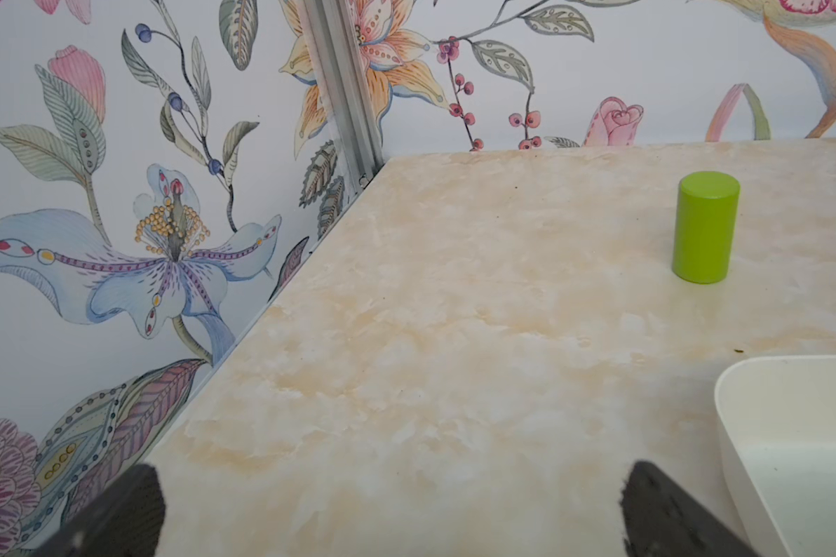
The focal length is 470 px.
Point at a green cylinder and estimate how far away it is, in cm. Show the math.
Pixel: (707, 191)
Edge pixels: (697, 283), (711, 171)
Span in the image = sqrt((711 - 697)**2 + (283 - 171)**2) = 113 px
Actual span ~ 6.2 cm
Depth = focal length * actual span / span in the image = 470 * 6.2 / 113 = 25.8 cm
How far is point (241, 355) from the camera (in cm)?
32.2
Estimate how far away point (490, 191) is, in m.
0.43
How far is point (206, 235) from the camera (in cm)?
38.7
